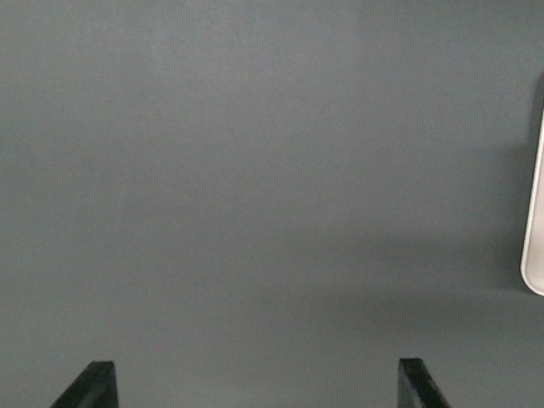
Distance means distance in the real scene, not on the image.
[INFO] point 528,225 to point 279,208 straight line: 11.0 inches
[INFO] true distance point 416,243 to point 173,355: 12.8 inches
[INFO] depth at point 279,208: 21.8 inches
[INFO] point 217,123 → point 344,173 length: 6.0 inches
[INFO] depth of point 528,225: 20.8 inches
